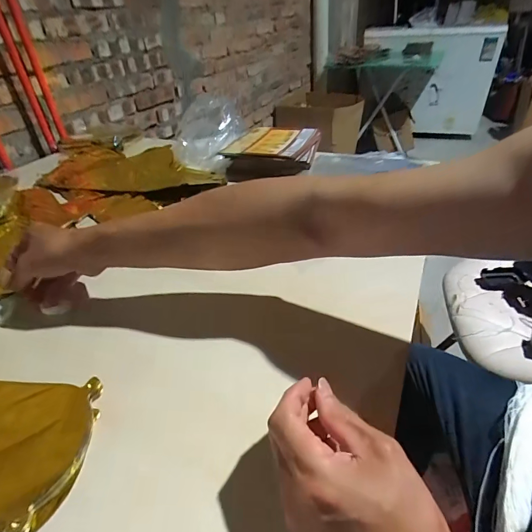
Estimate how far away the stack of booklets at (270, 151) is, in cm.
76.1
